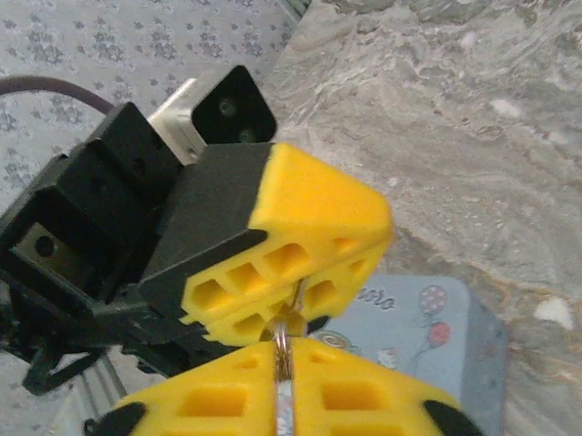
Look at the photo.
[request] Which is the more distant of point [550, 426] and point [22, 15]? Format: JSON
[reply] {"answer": "point [22, 15]"}
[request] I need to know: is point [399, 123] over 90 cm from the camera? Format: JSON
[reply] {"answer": false}
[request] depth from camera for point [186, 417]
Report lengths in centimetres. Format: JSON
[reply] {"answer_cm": 6.2}
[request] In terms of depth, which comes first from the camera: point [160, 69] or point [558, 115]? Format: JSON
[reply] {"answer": "point [558, 115]"}
